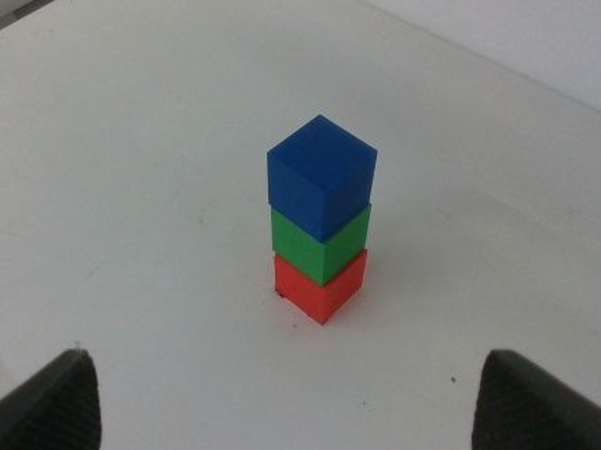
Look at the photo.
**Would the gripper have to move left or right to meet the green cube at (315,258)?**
right

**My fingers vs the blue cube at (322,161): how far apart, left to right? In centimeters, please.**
4 cm right

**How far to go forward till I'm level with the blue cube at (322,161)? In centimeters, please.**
27 cm

